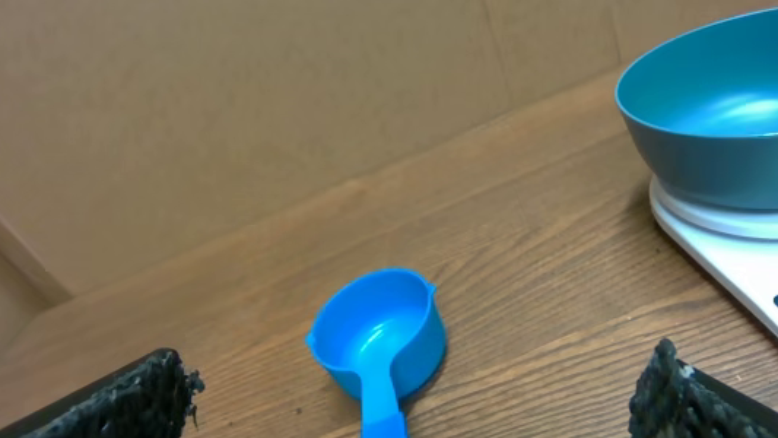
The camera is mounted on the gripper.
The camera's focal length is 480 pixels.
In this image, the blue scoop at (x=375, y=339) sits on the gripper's left.
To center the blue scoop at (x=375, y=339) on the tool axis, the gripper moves 3.3 cm left and 16.6 cm down.
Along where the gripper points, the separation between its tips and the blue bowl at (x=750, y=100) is 27.1 cm.
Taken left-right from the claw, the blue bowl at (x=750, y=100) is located 24.0 cm right.
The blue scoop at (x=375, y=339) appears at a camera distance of 34.7 cm.
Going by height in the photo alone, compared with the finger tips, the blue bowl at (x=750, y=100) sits higher.
